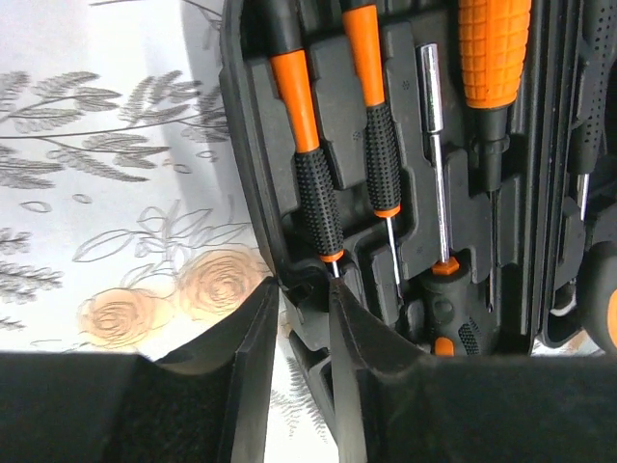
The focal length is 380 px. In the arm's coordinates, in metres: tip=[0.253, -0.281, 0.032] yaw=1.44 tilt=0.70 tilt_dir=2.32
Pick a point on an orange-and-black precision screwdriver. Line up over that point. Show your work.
Orange-and-black precision screwdriver: pixel (287, 58)
Going straight down, the gripper lands at: (301, 283)
Offset right in the image ≈ -0.007 m
Offset up in the image ≈ 0.081 m
Image right, in the arm's axes = (cos(yaw), sin(yaw)) = (cos(1.44), sin(1.44)) = (0.130, 0.991)
Image up, in the arm's axes = (-sin(yaw), cos(yaw)) = (-0.991, 0.130)
Move = offset right · image right + offset up · image up = -0.007 · (0.130, 0.991) + 0.081 · (-0.991, 0.130) = (-0.081, 0.004) m
New position = tip + move = (0.253, -0.281) + (-0.081, 0.004) = (0.172, -0.277) m
Distance to move = √((-0.081)² + 0.004²) = 0.081 m
Lined up before the move (within 0.02 m)? 0.081 ≥ 0.02, so no
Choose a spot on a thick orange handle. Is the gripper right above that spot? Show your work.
Thick orange handle: pixel (494, 26)
Going straight down, the gripper lands at: (301, 283)
Offset right in the image ≈ 0.076 m
Offset up in the image ≈ 0.096 m
Image right, in the arm's axes = (cos(yaw), sin(yaw)) = (cos(1.44), sin(1.44)) = (0.130, 0.991)
Image up, in the arm's axes = (-sin(yaw), cos(yaw)) = (-0.991, 0.130)
Move = offset right · image right + offset up · image up = 0.076 · (0.130, 0.991) + 0.096 · (-0.991, 0.130) = (-0.085, 0.088) m
New position = tip + move = (0.253, -0.281) + (-0.085, 0.088) = (0.168, -0.193) m
Distance to move = √((-0.085)² + 0.088²) = 0.122 m
Lined up (within 0.02 m)? 0.122 ≥ 0.02, so no
